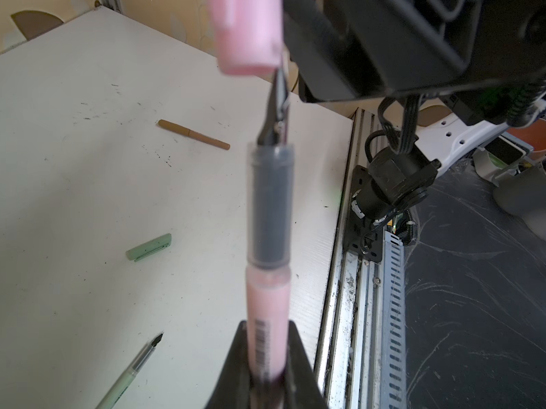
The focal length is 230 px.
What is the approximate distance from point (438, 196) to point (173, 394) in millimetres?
604

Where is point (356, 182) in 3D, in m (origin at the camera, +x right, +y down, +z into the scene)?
(0.172, -0.042, 0.479)

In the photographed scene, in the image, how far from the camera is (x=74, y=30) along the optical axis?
0.502 metres

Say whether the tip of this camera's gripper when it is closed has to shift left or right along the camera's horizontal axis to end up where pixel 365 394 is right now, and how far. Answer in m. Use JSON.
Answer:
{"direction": "right", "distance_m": 0.125}

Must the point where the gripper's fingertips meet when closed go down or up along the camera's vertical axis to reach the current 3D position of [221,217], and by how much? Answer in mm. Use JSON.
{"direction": "up", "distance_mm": 30}

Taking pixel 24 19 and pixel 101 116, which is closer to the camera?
pixel 101 116

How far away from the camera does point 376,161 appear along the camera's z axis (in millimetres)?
366

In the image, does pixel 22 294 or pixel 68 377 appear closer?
pixel 68 377

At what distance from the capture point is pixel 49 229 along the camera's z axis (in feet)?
0.988

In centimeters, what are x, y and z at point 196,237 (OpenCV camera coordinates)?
(-11.7, 4.7, 34.8)

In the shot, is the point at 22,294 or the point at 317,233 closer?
the point at 22,294

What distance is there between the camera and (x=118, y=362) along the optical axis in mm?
257

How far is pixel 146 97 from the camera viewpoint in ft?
1.501

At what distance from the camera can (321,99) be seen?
0.100 metres

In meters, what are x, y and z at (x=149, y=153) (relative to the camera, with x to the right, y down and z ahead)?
(-0.218, -0.084, 0.397)

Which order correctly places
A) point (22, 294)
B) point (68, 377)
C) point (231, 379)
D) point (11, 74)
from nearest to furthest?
point (231, 379) < point (68, 377) < point (22, 294) < point (11, 74)

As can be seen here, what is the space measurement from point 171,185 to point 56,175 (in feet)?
0.539

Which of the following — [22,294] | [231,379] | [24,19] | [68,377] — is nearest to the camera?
[231,379]

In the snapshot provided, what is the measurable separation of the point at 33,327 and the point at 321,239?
0.394 m

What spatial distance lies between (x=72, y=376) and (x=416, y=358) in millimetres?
441

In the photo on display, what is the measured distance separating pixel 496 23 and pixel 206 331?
33.7cm

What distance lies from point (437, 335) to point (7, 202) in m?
0.658

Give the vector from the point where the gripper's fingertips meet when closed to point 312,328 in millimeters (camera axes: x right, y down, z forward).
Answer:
(59, 115, 235)

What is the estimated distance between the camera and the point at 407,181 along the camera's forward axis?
334mm

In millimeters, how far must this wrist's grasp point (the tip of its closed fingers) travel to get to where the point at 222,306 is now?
242

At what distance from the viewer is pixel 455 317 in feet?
1.287

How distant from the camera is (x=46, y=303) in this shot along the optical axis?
264 millimetres
